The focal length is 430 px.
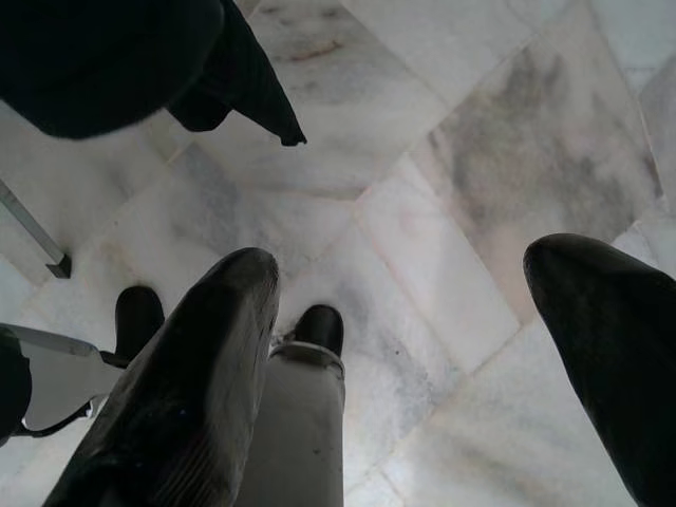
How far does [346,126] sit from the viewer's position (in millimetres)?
648

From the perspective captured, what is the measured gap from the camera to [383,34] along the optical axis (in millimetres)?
653

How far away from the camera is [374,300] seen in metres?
0.638

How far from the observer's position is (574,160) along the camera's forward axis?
0.641 m

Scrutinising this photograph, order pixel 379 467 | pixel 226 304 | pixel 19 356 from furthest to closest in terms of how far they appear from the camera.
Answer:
1. pixel 379 467
2. pixel 19 356
3. pixel 226 304

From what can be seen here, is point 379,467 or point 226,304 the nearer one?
point 226,304

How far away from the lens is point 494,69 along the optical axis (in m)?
0.647

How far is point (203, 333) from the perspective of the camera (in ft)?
0.207

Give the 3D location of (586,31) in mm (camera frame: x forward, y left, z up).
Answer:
(648, -374, 325)

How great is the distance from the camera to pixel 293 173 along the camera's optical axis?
64.6 cm

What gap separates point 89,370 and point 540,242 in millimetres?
446

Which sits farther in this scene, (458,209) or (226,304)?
(458,209)

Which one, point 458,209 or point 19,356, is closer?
point 19,356

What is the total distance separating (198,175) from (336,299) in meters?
0.279

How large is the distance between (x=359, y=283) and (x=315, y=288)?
0.218 feet

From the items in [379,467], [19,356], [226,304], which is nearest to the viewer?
[226,304]

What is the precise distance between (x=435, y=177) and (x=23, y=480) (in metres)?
0.759

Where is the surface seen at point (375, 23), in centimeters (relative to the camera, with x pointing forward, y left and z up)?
(65.4, -5.5, 34.0)

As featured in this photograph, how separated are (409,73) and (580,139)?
0.905 ft

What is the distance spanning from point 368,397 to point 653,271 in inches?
23.74

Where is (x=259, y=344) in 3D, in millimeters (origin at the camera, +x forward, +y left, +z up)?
(81, 15, -19)

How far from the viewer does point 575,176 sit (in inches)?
25.21

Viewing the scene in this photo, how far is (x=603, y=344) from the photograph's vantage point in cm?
7.2
